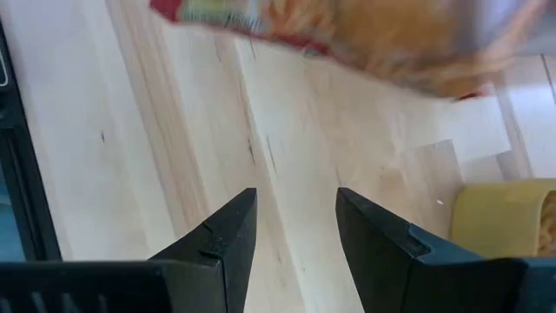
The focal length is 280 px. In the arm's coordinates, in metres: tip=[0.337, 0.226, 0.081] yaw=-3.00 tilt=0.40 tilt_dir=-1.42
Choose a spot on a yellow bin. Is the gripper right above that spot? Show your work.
Yellow bin: at (497, 208)
Where the gripper would land: (293, 188)
Gap right in the picture ≈ 0.110 m
Gap up in the picture ≈ -0.009 m
Picture right, in the arm's axes = (cos(yaw), sin(yaw)) = (cos(-3.00), sin(-3.00)) = (-0.990, -0.141)
Picture up, in the arm's axes = (-sin(yaw), cos(yaw)) = (0.141, -0.990)
Move = gap right × picture right + gap up × picture up = 0.110 × (-0.990, -0.141) + (-0.009) × (0.141, -0.990) = (-0.110, -0.007) m
Target = tip + move = (0.337, 0.226) + (-0.110, -0.007) = (0.227, 0.219) m
Length of the move = √((-0.110)² + (-0.007)²) = 0.110 m
Lined up (within 0.02 m)? 0.110 ≥ 0.02, so no
